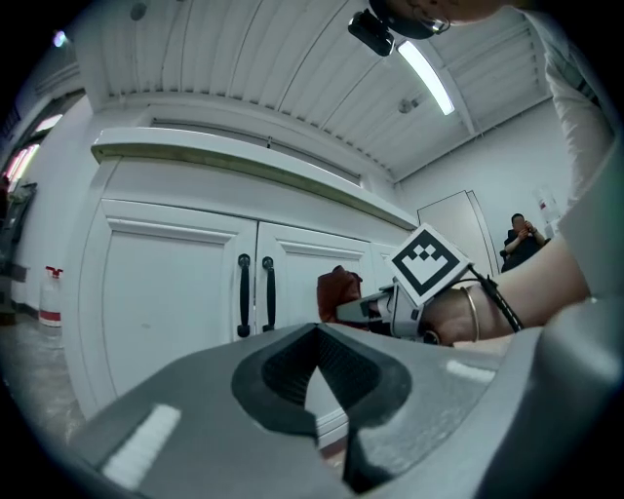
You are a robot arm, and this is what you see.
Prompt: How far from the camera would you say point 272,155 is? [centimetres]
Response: 25.4 centimetres

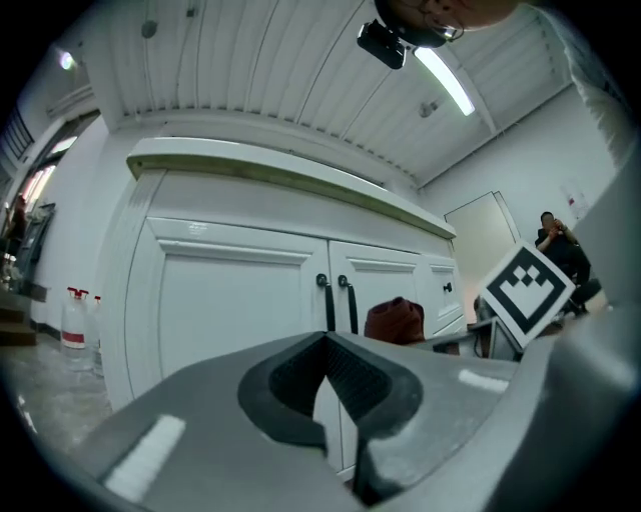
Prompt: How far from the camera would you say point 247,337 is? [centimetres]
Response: 16.8 centimetres

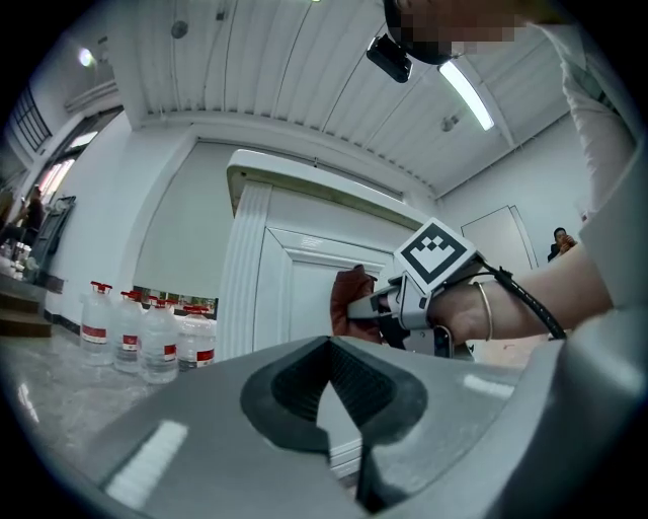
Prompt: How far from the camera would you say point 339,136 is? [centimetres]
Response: 194.4 centimetres

